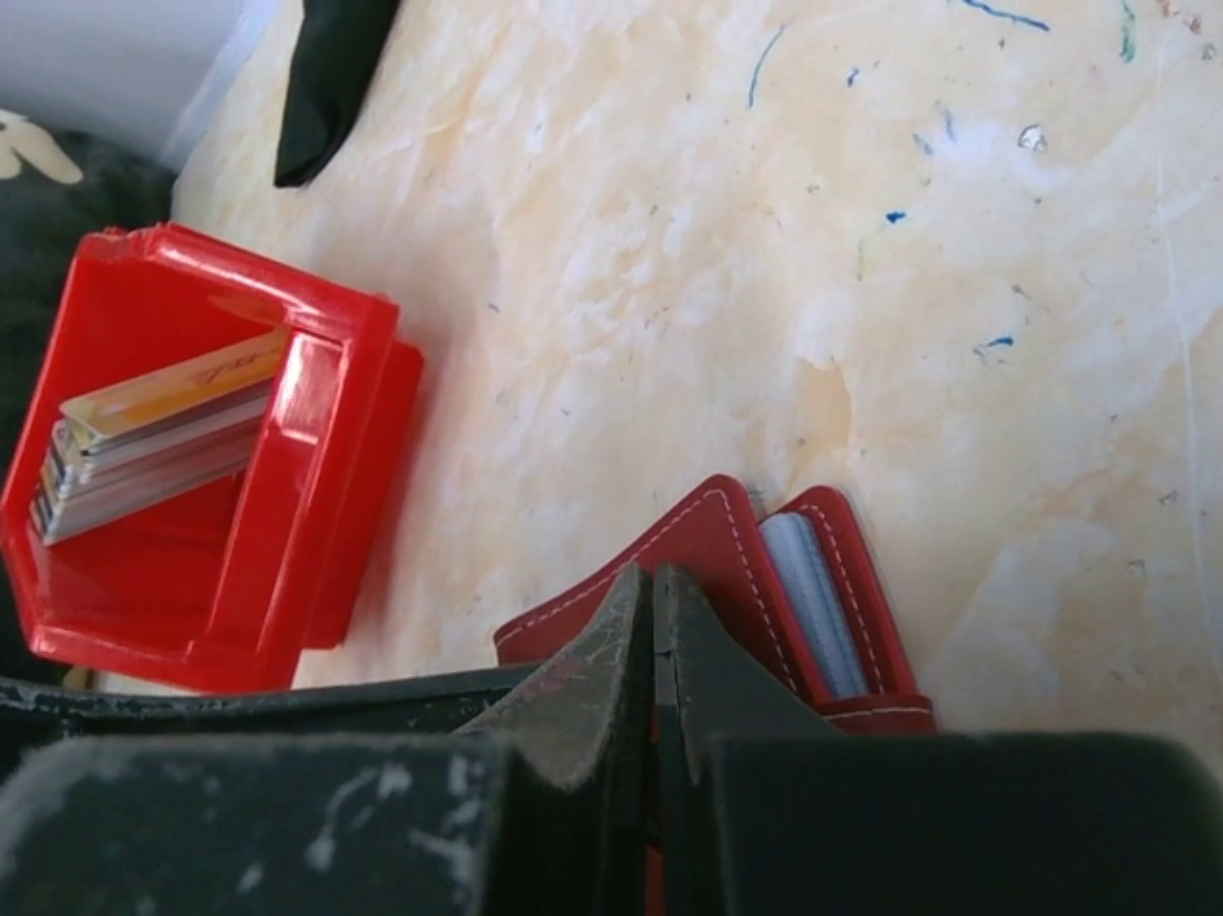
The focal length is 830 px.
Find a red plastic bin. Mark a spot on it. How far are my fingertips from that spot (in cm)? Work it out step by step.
Where the fingertips would meet: pixel (664, 579), depth ≈ 14.9 cm
Red plastic bin: pixel (186, 598), depth ≈ 27.0 cm
Ahead = object depth - fingertip depth = 27.0 - 14.9 = 12.1 cm
Right of the fingertips ≈ -16.0 cm
Down from the fingertips ≈ 2.3 cm
Distance = √(ahead² + right² + down²) = √(12.1² + (-16.0)² + 2.3²) = 20.2 cm
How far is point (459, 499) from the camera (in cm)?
23.7
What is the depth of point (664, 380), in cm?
18.6
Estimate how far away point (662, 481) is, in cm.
18.0
